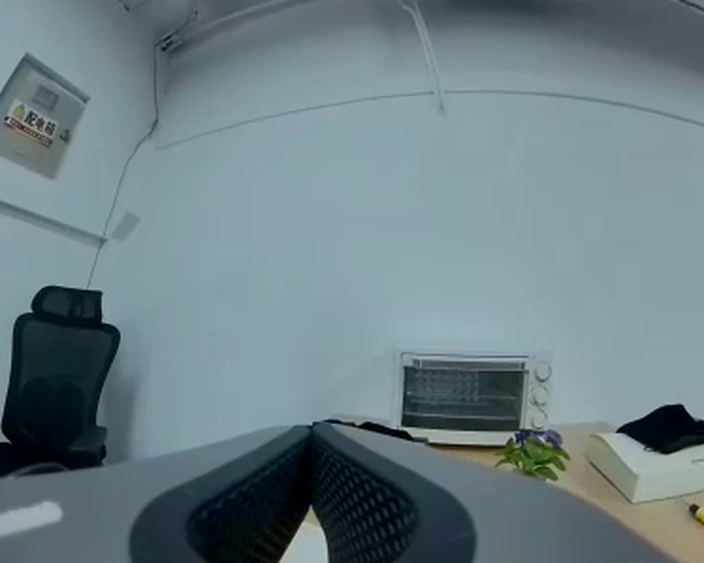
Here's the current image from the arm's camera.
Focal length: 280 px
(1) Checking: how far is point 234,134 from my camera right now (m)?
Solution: Point 234,134 sits about 1.323 metres away.
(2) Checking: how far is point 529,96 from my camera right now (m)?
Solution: Point 529,96 sits about 1.079 metres away.
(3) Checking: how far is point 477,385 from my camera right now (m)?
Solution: Point 477,385 sits about 0.687 metres away.
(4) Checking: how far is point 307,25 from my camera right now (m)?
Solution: Point 307,25 sits about 1.389 metres away.
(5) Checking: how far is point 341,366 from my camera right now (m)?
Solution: Point 341,366 sits about 1.004 metres away.
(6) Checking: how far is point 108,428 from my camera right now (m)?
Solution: Point 108,428 sits about 1.137 metres away.
